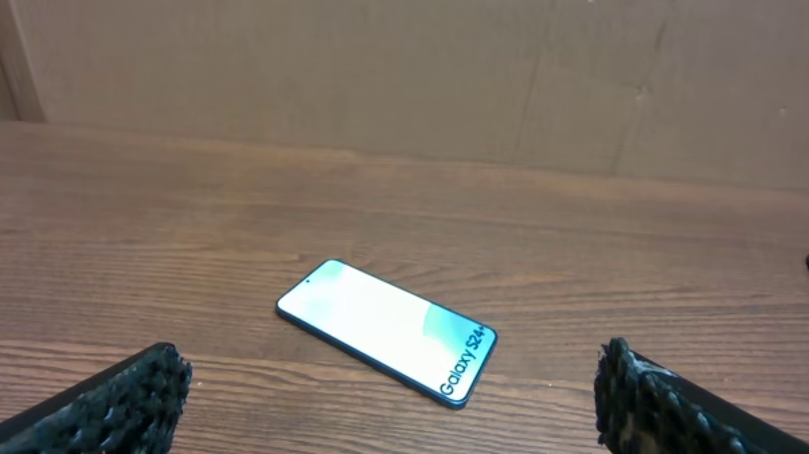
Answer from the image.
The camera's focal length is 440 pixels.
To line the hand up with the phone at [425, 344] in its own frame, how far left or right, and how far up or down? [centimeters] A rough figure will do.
You'd move 2 cm to the right and 15 cm down.

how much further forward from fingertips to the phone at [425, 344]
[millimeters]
164 mm more.

